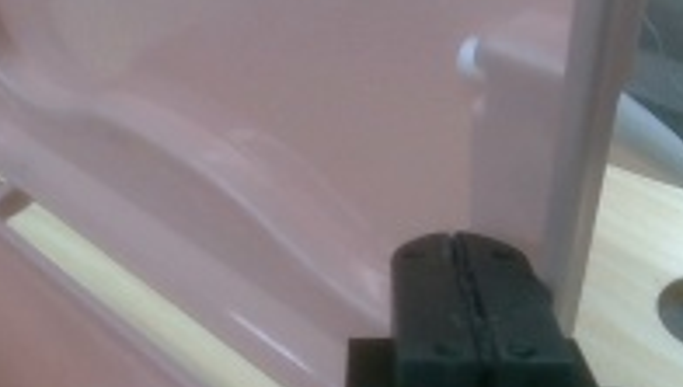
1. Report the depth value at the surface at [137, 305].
Somewhere near 37.2 cm.
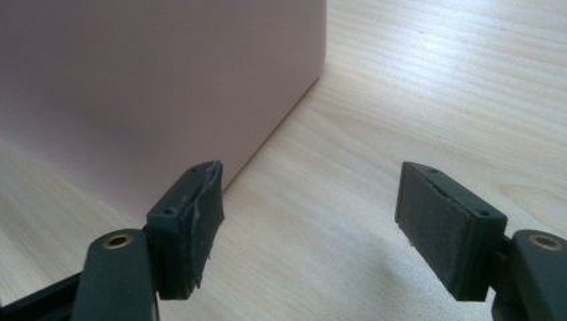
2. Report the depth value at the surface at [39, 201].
Somewhere near 17.2 cm.
